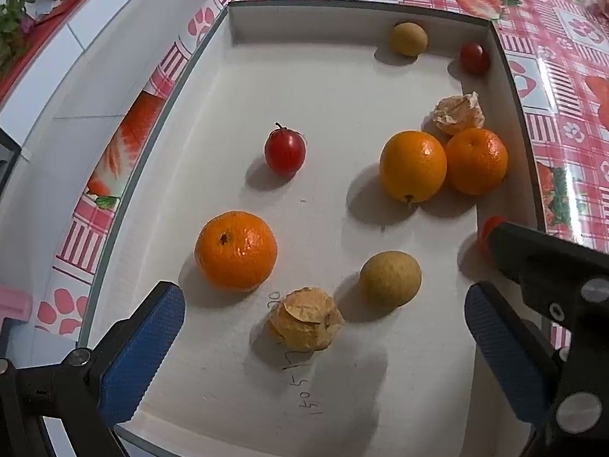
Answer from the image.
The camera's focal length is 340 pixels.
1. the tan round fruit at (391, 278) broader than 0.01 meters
Yes
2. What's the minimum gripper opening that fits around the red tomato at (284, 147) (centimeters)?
Roughly 2.3 centimeters.
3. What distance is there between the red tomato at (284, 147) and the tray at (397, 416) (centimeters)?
Roughly 14.5 centimeters.
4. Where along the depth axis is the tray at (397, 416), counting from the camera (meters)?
About 0.125 meters.
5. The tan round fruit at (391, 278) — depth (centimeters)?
Close to 13.5 centimeters.
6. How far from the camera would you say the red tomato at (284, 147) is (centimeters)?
About 17.4 centimeters.
